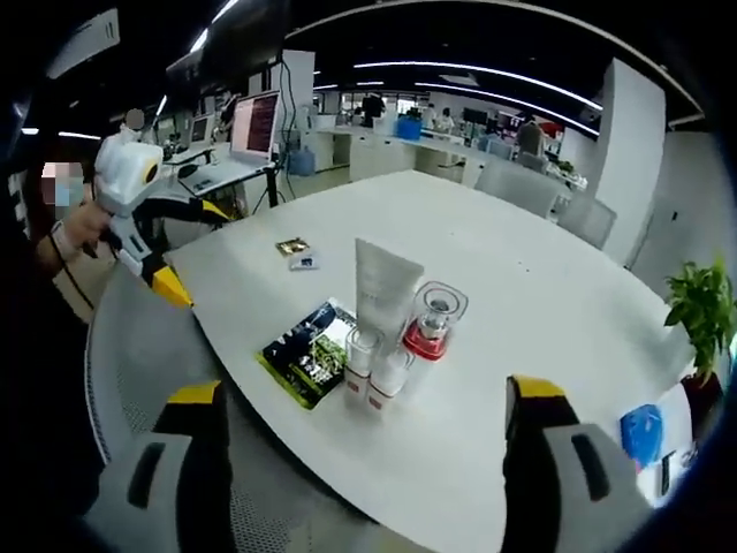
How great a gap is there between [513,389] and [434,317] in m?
0.09

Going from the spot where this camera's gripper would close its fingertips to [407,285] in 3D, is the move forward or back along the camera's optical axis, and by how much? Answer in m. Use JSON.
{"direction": "forward", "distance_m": 0.049}

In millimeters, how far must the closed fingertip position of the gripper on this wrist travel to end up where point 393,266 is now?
80

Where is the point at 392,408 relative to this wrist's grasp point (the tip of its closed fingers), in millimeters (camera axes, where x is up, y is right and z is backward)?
(-103, 20, -128)

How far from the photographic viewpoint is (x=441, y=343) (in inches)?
7.19

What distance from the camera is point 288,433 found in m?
0.22

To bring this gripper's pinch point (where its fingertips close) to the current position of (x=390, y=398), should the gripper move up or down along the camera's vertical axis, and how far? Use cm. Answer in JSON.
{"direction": "down", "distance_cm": 5.4}

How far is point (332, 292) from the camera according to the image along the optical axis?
0.41 meters

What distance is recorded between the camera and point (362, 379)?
0.21 meters

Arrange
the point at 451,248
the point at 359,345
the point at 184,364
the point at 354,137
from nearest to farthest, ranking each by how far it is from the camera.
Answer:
1. the point at 359,345
2. the point at 184,364
3. the point at 451,248
4. the point at 354,137

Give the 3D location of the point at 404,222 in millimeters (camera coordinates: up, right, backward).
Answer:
(143, 106, -645)

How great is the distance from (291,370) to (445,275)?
33.5 centimetres

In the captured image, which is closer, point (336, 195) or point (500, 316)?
point (500, 316)

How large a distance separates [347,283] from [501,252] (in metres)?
0.41

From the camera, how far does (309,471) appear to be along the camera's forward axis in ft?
0.63

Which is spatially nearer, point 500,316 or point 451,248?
point 500,316

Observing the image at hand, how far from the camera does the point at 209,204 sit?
277mm

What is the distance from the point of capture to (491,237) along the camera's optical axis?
62.4cm

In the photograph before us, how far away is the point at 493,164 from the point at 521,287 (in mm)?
947

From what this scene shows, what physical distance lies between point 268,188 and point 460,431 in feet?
3.08

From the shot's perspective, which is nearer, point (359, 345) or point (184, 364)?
point (359, 345)

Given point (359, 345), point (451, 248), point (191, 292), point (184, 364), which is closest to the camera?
point (359, 345)

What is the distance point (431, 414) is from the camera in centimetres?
24.9

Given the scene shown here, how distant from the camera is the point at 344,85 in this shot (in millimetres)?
4563

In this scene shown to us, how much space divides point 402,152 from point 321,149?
5.000ft

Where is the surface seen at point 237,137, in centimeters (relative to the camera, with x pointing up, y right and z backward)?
(51.0, -47.4, -70.1)

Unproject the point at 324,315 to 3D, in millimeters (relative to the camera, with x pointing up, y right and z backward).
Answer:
(-61, -64, -366)
